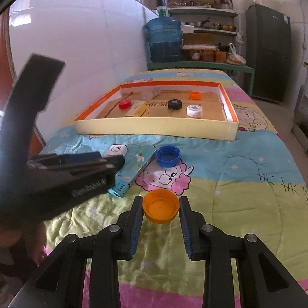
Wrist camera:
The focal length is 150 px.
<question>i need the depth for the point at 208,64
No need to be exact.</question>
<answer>around 848 mm</answer>
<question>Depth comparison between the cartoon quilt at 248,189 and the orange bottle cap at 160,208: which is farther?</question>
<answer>the cartoon quilt</answer>
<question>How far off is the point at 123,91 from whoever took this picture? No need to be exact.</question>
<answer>around 426 mm</answer>
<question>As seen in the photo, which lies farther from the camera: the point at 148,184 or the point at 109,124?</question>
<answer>the point at 109,124</answer>
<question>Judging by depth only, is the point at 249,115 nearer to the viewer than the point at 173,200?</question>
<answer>no</answer>
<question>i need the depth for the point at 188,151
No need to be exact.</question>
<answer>around 195 mm</answer>
